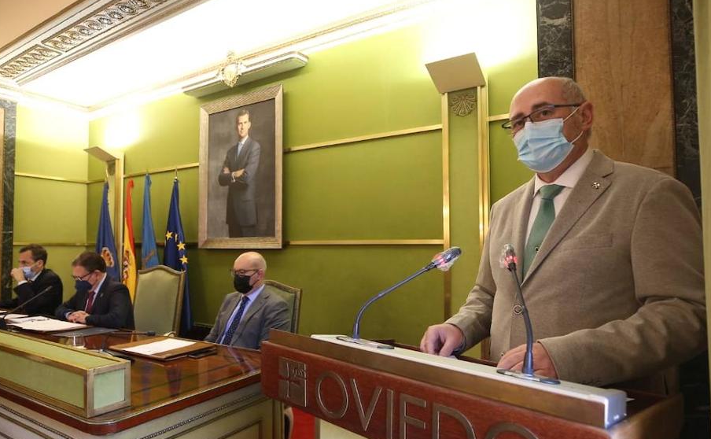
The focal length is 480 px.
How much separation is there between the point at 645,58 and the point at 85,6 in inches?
169

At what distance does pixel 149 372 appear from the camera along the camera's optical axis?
6.32 ft

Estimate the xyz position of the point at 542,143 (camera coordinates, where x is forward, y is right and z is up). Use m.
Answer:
(1.28, 0.48, 0.20)

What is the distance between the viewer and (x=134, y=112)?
5.89 m

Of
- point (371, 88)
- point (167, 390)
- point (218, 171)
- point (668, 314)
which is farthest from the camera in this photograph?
point (218, 171)

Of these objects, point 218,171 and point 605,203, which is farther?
point 218,171

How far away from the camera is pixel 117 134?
6.07 m

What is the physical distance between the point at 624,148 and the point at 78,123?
6822 mm

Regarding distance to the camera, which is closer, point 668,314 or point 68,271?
point 668,314

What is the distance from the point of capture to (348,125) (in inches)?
165

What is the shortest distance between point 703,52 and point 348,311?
3476mm

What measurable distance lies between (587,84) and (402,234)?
92.7 inches

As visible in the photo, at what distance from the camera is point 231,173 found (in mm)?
4805

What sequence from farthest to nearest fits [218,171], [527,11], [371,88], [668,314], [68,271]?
[68,271]
[218,171]
[371,88]
[527,11]
[668,314]

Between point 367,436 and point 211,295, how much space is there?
174 inches

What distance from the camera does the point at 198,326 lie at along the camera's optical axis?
202 inches

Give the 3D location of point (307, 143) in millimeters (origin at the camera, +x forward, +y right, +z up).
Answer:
(4431, -457, 707)

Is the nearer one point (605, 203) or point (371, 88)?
point (605, 203)

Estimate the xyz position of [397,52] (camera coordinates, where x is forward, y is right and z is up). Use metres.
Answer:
(3.98, 0.34, 1.39)

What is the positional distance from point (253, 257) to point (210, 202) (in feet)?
6.87

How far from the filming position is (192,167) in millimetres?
5254

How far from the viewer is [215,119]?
5005 mm

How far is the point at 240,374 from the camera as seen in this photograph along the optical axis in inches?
76.3
